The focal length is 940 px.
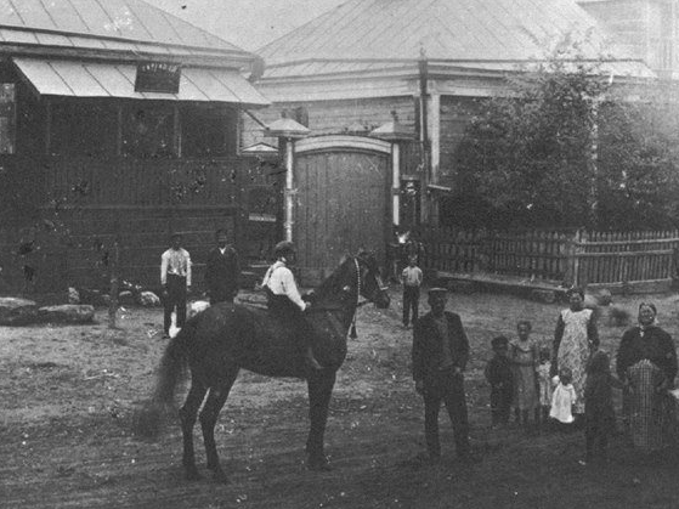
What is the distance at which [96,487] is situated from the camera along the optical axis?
7784 mm

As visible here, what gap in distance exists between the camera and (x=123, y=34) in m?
10.7

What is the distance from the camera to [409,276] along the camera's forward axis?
10849 mm

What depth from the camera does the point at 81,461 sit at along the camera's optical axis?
26.7 ft

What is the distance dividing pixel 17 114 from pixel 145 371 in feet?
12.1

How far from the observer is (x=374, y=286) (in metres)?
8.80

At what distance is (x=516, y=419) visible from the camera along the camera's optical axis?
10134 millimetres

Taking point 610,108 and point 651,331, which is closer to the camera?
point 651,331

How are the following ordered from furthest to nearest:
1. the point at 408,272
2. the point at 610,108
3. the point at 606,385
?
the point at 610,108 > the point at 408,272 > the point at 606,385

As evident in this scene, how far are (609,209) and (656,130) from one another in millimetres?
1296

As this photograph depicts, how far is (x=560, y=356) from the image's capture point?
1001 cm

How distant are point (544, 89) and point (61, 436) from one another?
950cm

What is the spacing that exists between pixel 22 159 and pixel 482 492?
5.57 m

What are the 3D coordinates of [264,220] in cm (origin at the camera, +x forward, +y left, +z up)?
(1154, 92, 42)

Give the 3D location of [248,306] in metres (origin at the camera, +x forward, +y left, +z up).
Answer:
(8.68, 0.83, -0.48)

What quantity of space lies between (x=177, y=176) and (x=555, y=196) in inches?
261

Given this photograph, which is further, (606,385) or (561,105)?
(561,105)

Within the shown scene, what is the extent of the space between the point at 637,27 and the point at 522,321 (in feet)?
29.8

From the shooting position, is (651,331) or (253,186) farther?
(253,186)

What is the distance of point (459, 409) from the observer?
29.4 feet

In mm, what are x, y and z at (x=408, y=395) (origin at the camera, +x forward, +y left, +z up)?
(9814, -724, -1468)

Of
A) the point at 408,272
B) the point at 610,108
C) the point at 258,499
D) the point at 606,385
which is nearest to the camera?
the point at 258,499

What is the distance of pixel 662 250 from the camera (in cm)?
1332
